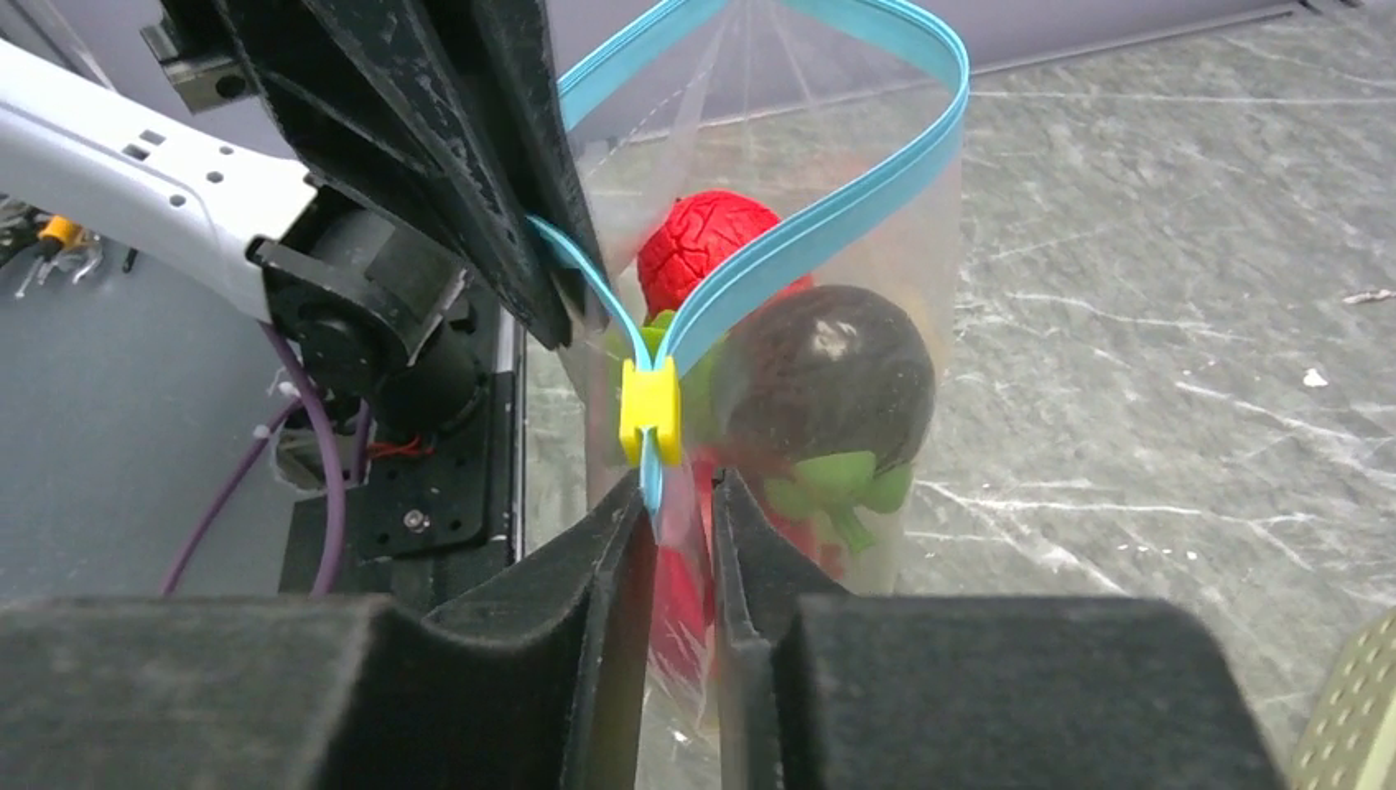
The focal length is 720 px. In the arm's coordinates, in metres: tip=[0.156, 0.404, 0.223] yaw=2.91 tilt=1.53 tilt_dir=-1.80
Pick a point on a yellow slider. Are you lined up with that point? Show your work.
Yellow slider: at (649, 410)
Going straight down, the gripper lands at: (683, 481)
Offset right in the image ≈ -0.004 m
Offset up in the image ≈ 0.003 m
Image right, in the arm's axes = (cos(yaw), sin(yaw)) = (cos(2.91), sin(2.91)) = (-0.973, 0.230)
Image up, in the arm's axes = (-sin(yaw), cos(yaw)) = (-0.230, -0.973)
Move = offset right × image right + offset up × image up = -0.004 × (-0.973, 0.230) + 0.003 × (-0.230, -0.973) = (0.003, -0.004) m
Target = tip + move = (0.156, 0.404) + (0.003, -0.004) = (0.159, 0.400) m
Length of the move = √(0.003² + (-0.004)²) = 0.005 m
Lined up (within 0.02 m)? 0.005 < 0.02, so yes
